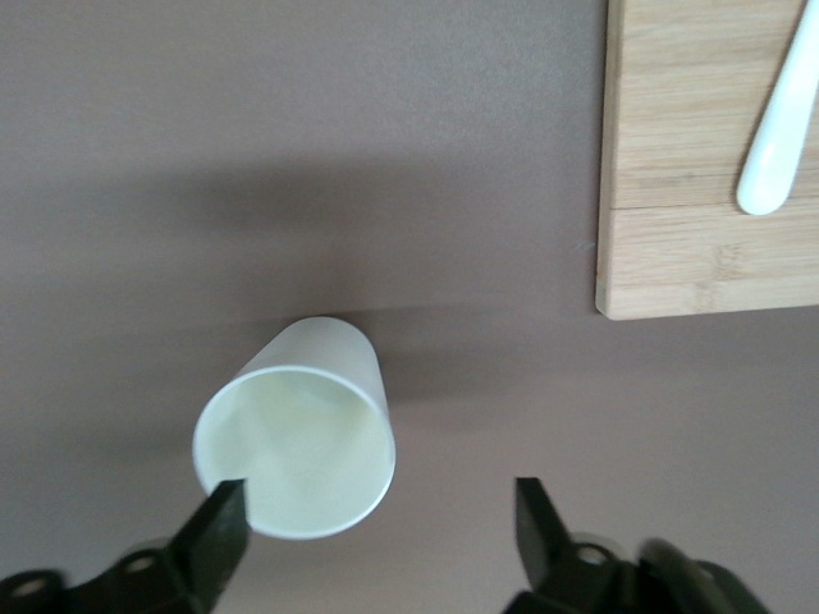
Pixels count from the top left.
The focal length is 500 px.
Question: How far left/right must the TCP travel to sit in line with the white plastic cup, in inches? Just the number. Count right as positive.
Answer: -2

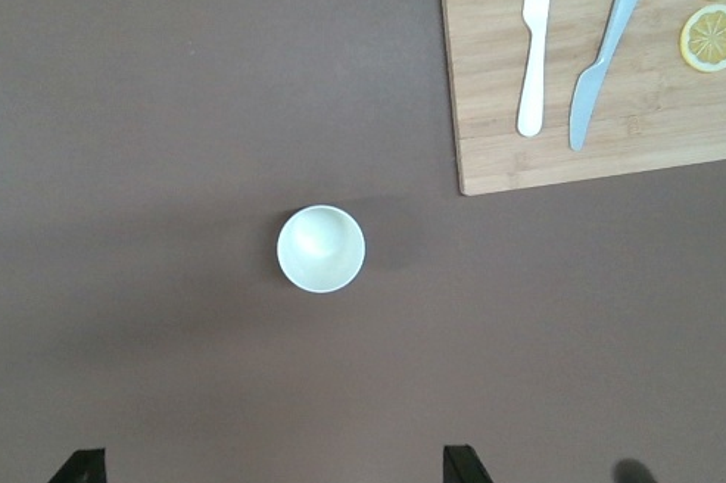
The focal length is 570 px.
Question: How far left/right must the TCP travel to sit in line with the white plastic cup, in inches? Just the number. Positive means right.
Answer: 1

